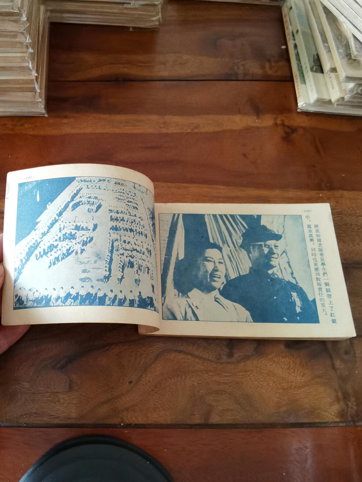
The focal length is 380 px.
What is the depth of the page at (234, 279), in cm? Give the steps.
Edge pixels: (139, 326), (354, 326)
Real span: about 14.1 cm
Span in the image = 354 - 139 = 215 px
Distance from the camera = focal length * real span / span in the image = 380 * 14.1 / 215 = 24.9 cm
